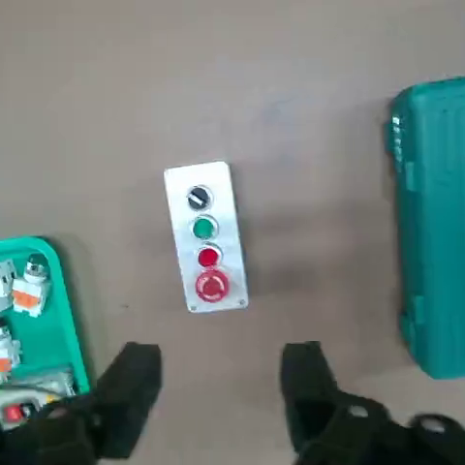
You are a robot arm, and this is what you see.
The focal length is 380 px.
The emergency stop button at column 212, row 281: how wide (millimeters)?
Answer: about 35 millimeters
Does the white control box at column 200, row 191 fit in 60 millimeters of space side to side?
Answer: no
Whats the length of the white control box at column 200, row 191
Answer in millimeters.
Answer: about 168 millimeters
